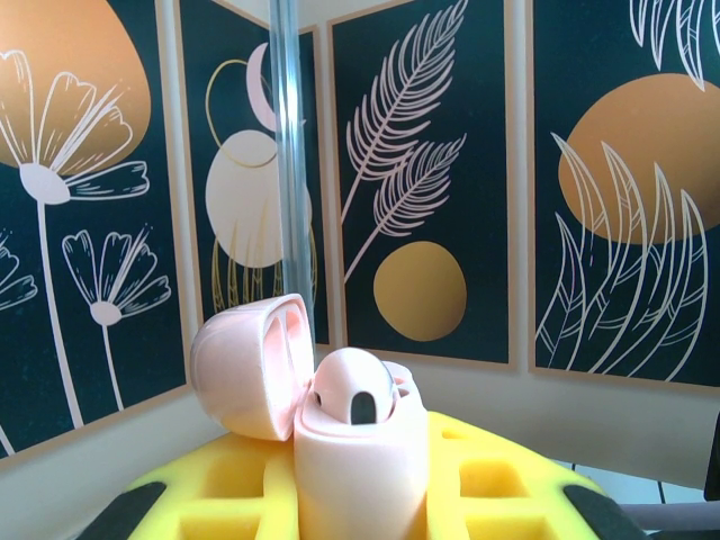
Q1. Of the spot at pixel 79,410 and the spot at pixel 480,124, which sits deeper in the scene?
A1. the spot at pixel 480,124

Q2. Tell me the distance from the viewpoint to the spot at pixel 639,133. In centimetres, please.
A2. approx. 60.7 cm

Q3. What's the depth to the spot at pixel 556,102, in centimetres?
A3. approx. 65.2 cm

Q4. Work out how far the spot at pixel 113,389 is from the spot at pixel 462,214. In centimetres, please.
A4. approx. 58.1 cm

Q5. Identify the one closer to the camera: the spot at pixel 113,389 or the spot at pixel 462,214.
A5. the spot at pixel 113,389

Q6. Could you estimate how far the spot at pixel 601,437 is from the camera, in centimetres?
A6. approx. 67.0 cm

